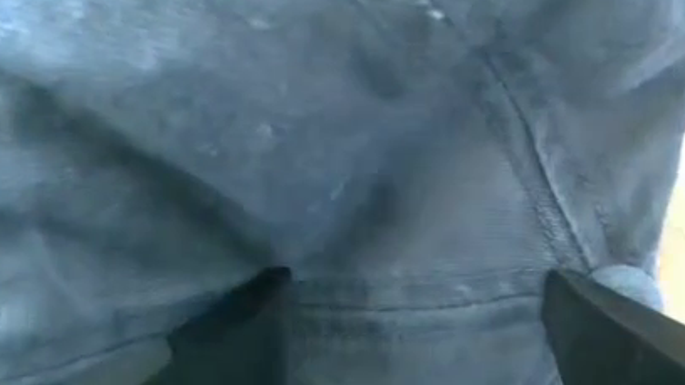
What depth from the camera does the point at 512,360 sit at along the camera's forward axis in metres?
0.109

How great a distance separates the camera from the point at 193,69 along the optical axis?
0.085 meters

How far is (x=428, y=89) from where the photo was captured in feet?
0.299

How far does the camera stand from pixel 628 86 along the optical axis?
0.095 metres

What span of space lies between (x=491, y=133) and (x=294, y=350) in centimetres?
5.6

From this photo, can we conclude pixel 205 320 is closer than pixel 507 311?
Yes

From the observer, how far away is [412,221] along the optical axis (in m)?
0.104

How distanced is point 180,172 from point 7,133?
26 mm

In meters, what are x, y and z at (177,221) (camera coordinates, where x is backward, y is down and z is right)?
(-0.100, 0.005, -0.029)

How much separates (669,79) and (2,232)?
11.9 centimetres

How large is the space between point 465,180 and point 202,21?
0.172ft

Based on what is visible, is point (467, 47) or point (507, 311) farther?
point (507, 311)

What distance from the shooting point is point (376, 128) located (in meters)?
0.095

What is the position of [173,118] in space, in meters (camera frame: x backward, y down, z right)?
(-0.088, -0.012, -0.026)

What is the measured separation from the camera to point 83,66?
0.083 m

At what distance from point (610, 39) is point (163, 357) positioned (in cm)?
8.4

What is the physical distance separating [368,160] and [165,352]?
4.7 centimetres

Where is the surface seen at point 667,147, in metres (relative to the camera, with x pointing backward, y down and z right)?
(-0.101, -0.009, 0.063)

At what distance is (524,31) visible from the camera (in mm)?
87

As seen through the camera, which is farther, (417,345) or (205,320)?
(417,345)

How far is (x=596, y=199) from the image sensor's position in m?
0.102
